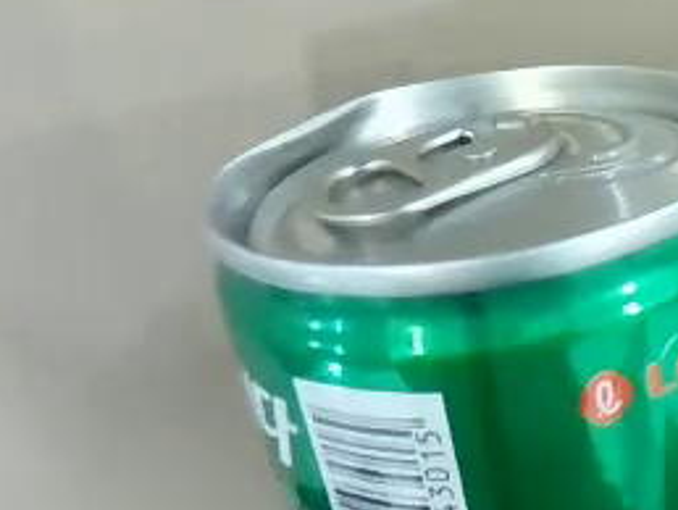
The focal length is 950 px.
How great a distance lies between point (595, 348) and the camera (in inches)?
3.14

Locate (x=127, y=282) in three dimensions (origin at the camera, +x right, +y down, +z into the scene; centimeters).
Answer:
(-3.3, 0.4, 14.5)

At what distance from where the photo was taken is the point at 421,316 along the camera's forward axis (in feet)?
0.265

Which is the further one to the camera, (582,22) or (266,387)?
(582,22)

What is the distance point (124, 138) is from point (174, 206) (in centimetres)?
1.2

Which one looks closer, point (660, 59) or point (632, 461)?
point (632, 461)

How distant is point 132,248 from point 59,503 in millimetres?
58

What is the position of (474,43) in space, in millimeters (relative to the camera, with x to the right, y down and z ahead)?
(17, -28, 122)

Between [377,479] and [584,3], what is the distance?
6.7cm

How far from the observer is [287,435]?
95 millimetres

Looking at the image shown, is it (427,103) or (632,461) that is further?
(427,103)

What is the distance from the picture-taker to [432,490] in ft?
0.287

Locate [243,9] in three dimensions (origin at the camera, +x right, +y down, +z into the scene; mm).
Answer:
(-13, -33, 124)

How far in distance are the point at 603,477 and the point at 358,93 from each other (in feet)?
0.211

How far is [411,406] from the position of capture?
8.4 cm

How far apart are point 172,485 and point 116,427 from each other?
0.014m

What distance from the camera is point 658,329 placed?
0.080 metres

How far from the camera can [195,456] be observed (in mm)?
159

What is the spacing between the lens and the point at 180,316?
0.147 m

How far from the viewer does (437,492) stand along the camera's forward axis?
87mm

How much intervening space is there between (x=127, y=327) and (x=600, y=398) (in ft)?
0.290
